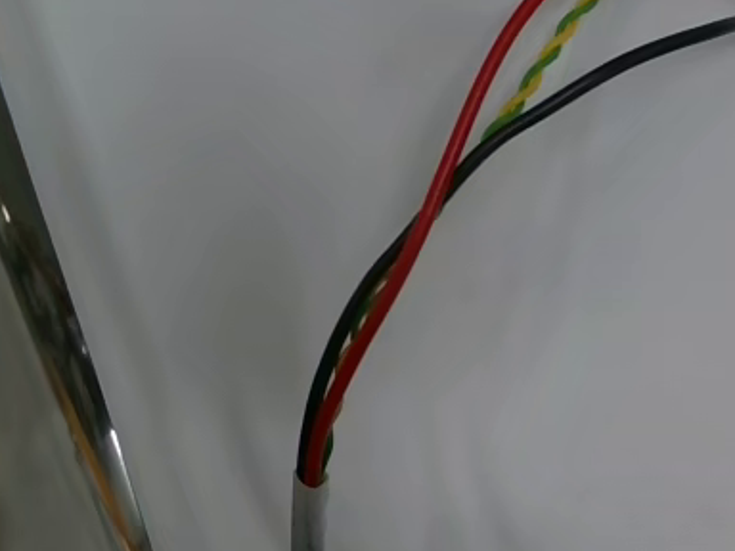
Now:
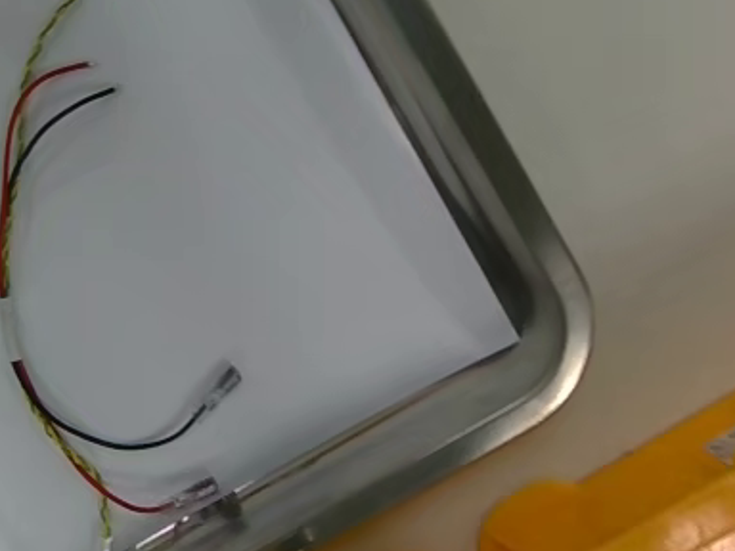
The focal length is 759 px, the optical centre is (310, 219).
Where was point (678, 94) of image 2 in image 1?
out of view
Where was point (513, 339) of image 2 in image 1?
out of view
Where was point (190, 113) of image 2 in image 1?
out of view
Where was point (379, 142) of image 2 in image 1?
out of view
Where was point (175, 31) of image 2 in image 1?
out of view
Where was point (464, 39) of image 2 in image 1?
out of view
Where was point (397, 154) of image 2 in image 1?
out of view
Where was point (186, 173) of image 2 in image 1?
out of view
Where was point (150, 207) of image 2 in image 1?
out of view
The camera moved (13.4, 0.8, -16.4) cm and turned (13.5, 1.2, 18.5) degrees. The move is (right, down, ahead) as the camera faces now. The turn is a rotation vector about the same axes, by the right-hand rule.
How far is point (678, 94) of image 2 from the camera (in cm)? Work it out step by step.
Match in image 1: out of view, so can't triangulate
Estimated depth ≈ 27.5 cm
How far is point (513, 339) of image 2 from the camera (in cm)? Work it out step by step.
Match in image 1: out of view, so can't triangulate
Estimated depth ≈ 27.5 cm
